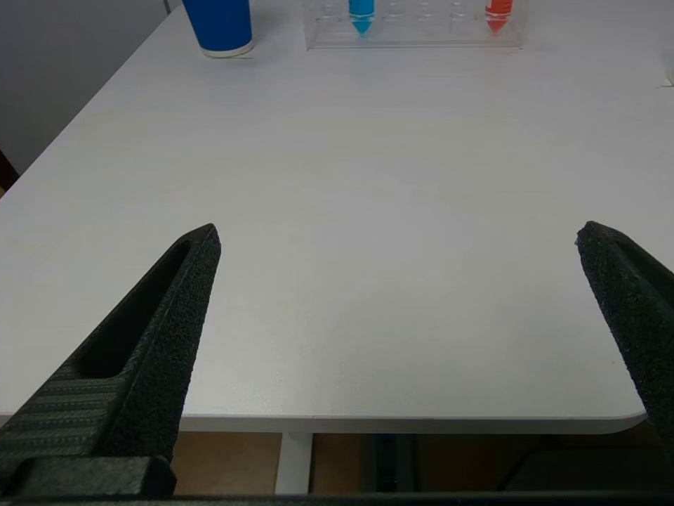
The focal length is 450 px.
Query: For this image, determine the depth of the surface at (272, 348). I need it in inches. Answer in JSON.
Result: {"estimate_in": 10.6}
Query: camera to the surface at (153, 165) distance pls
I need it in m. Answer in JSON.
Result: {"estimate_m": 0.398}
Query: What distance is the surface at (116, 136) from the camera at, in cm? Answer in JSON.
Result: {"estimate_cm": 42.9}
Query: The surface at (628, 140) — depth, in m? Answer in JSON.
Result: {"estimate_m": 0.375}
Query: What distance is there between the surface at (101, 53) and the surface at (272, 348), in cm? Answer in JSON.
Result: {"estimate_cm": 72.3}
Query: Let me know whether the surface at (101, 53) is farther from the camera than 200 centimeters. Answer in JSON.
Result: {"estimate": false}
